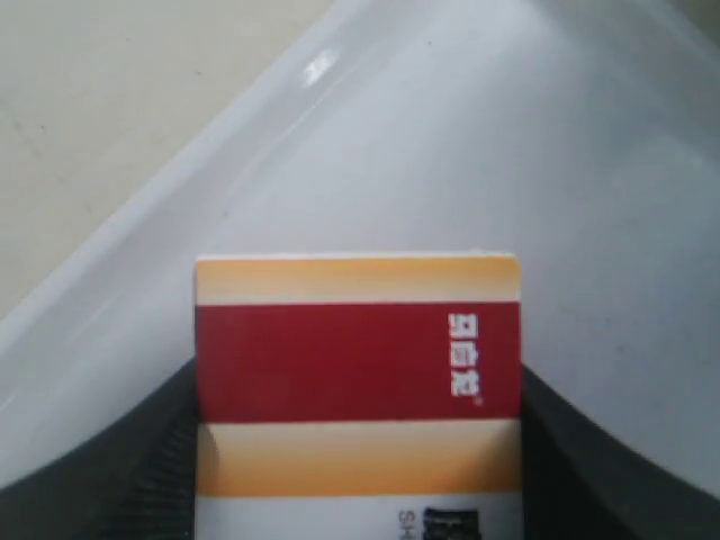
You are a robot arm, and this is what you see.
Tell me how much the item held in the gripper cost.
The photo doesn't show its price, so I can't tell.
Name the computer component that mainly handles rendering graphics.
The GPU
Between point (387,287) and point (531,91), which is at greater depth?
It's point (531,91).
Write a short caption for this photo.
Gripper holding a striped box over a white surface
Determine whether point (570,505) or point (586,281) is closer to the camera.
point (570,505)
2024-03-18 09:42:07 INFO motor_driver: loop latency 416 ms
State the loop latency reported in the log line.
416 ms
Is the medicine box near (358,384) more than 7 inches from where the picture was taken? Return a boolean.
False
please estimate depth for point (703,109)
It's 6.1 inches away.
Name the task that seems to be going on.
Picking up or placing a small box
